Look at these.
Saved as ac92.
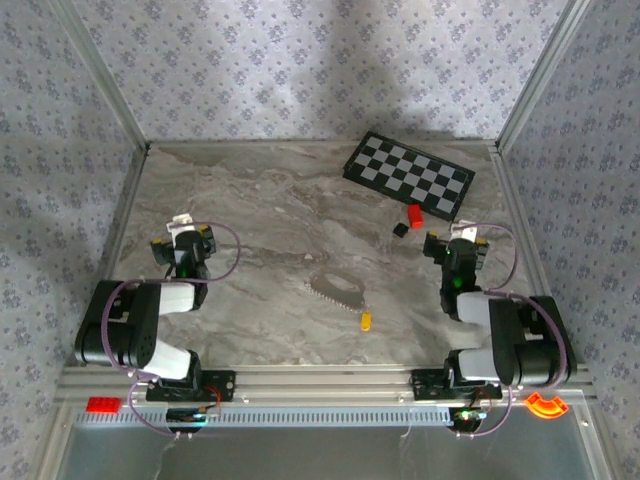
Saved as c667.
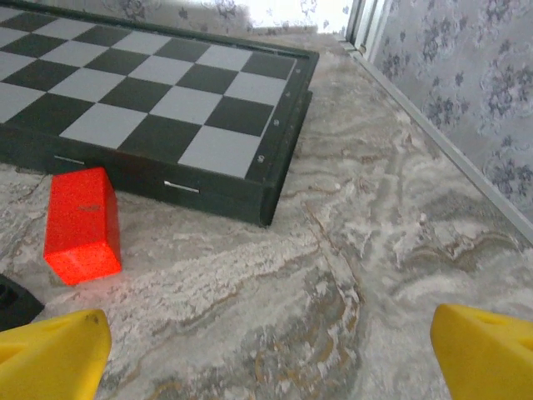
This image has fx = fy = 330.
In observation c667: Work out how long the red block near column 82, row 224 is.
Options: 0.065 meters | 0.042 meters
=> 0.065 meters
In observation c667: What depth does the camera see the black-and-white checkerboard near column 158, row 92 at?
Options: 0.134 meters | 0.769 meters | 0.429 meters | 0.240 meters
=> 0.240 meters
